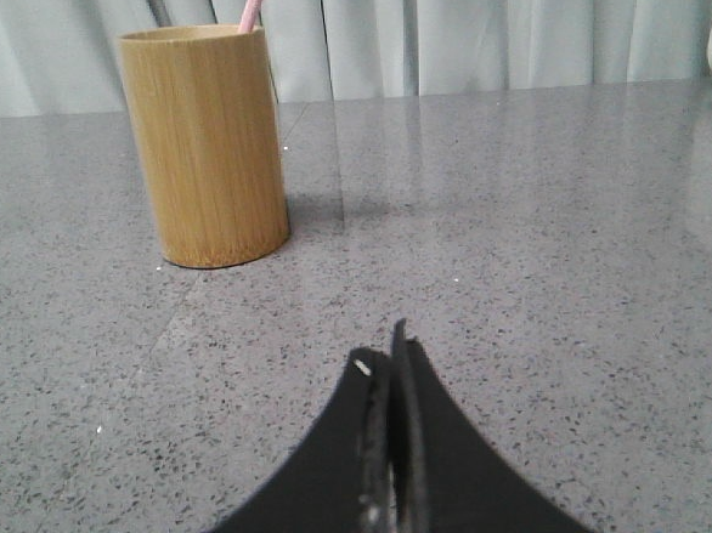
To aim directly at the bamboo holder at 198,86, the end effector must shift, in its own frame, up.
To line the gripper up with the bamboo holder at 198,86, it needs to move 9.7 centimetres to the left.
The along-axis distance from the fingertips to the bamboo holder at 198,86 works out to 21.8 centimetres.
